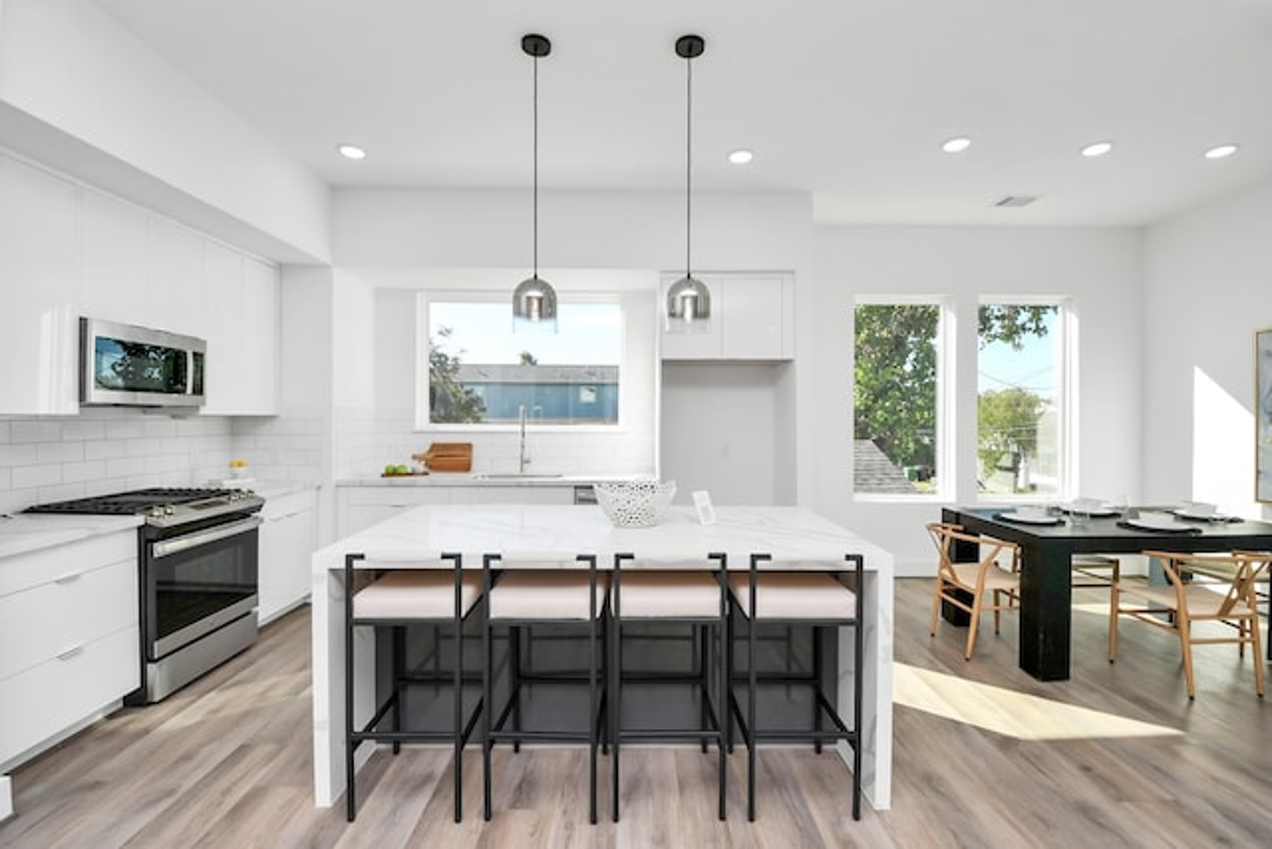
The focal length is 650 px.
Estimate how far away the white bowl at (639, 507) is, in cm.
250.8
